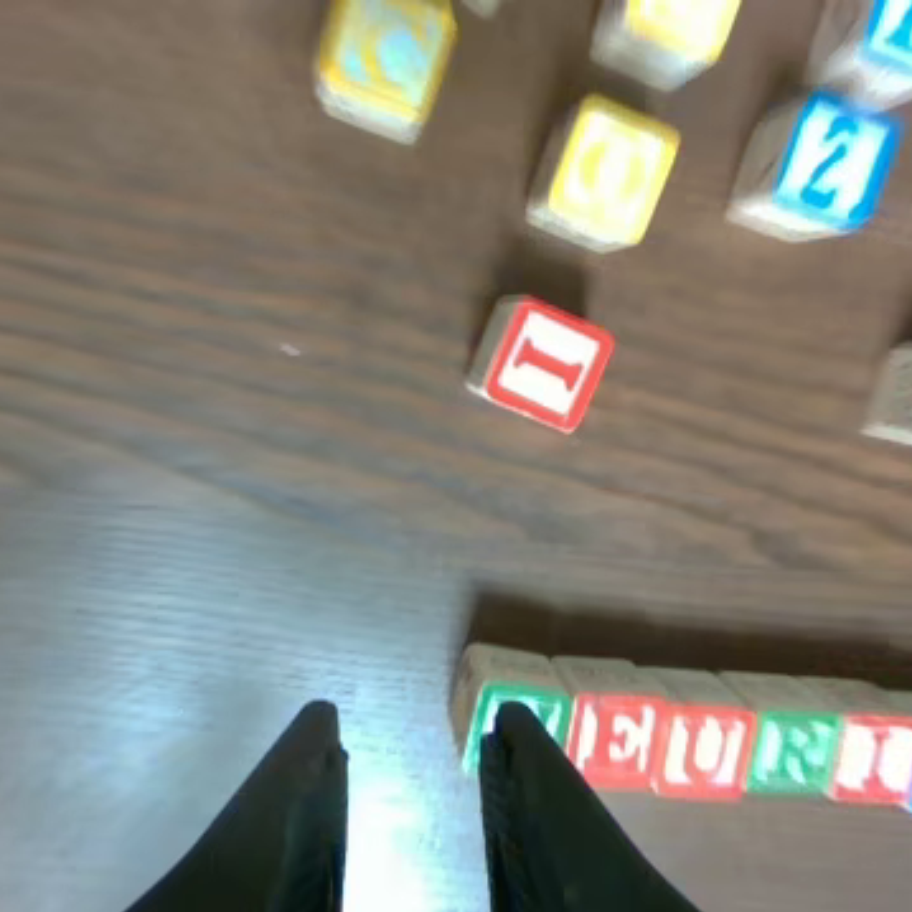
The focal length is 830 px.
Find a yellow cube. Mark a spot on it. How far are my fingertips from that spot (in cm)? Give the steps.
Where the fingertips would meet: at (399, 750), depth ≈ 9.5 cm
Yellow cube: at (359, 67), depth ≈ 21.8 cm
Forward = object depth - fingertip depth = 21.8 - 9.5 = 12.3 cm
Right of the fingertips ≈ -1.2 cm
Down from the fingertips ≈ -13.7 cm
Distance = √(forward² + right² + down²) = √(12.3² + (-1.2)² + (-13.7)²) = 18.5 cm
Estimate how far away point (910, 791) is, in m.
0.273
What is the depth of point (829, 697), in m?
0.278
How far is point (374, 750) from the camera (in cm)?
28.4
